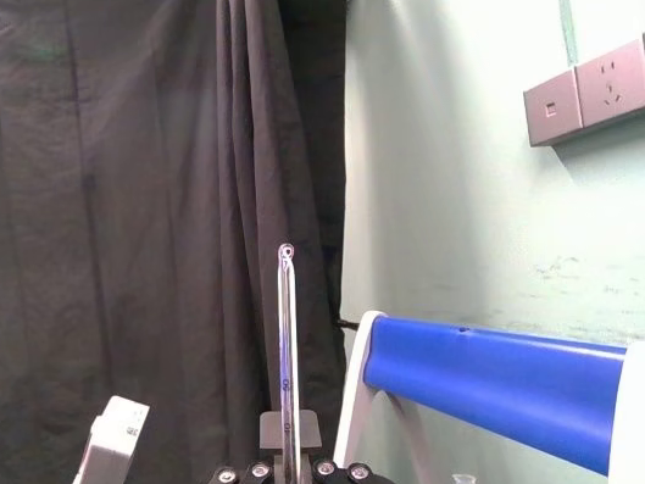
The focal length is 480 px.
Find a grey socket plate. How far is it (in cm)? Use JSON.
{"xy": [587, 89], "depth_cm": 62.2}
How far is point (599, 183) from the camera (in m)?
0.653
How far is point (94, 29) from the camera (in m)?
1.170
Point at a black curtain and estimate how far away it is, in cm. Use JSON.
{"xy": [49, 259], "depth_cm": 113.5}
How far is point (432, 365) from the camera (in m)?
0.404
